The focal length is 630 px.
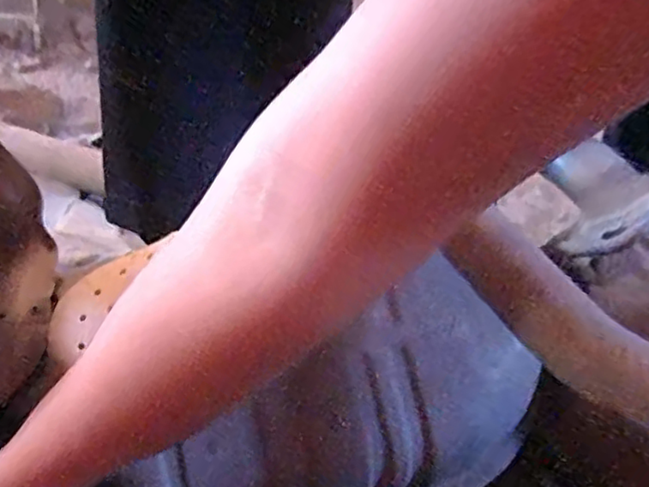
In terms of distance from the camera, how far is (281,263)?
0.219 m

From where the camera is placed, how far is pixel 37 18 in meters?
1.781

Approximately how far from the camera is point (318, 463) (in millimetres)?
462

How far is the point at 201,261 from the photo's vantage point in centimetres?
24.3

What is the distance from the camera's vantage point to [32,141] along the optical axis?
2.320ft

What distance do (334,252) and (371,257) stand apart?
0.47 inches

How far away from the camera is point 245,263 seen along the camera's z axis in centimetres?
22.7

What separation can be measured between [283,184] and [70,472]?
6.76 inches

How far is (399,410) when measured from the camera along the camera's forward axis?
47.4 cm

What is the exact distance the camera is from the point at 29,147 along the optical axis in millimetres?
706

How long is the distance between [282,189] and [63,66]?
5.886 feet

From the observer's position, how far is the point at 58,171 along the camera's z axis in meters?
0.717

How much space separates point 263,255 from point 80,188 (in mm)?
568

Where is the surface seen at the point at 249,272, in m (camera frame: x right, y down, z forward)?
(-0.028, 0.011, 0.225)

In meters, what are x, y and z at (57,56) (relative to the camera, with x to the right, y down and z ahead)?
(-0.772, -0.529, 1.819)

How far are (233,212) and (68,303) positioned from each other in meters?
0.252

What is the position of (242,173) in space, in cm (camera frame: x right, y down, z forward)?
(-3.2, -2.4, 23.8)
